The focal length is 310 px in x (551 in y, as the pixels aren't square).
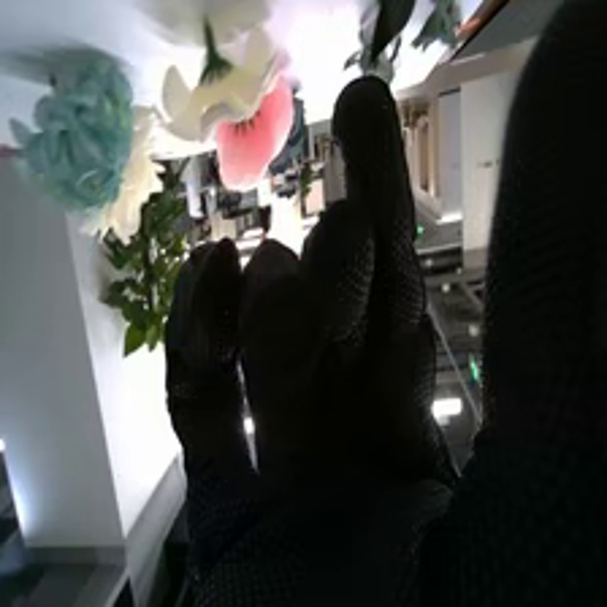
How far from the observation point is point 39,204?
261.6 cm

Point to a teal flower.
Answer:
[82, 128]

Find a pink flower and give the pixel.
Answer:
(253, 142)

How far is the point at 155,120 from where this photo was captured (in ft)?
0.666

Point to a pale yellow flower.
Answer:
[226, 93]
